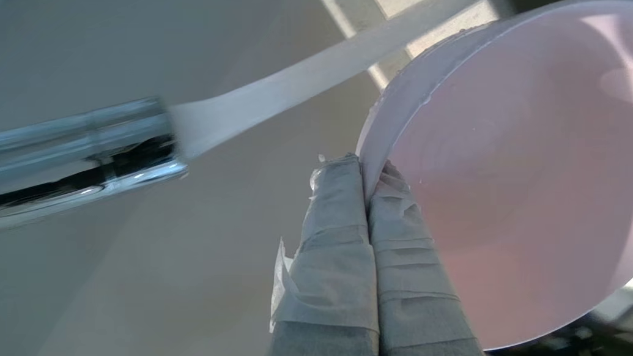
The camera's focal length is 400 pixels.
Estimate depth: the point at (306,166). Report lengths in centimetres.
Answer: It's roughly 49.3 centimeters from the lens.
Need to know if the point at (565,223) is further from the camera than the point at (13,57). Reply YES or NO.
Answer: NO
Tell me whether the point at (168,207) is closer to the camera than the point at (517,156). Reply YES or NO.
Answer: NO
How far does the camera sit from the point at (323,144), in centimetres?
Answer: Close to 49.5 centimeters.
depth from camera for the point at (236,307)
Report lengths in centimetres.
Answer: That's 48.7 centimeters.
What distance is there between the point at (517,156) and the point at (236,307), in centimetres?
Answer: Around 39.5 centimeters, point to point.
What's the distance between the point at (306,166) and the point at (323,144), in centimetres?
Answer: 3.4 centimeters or so.
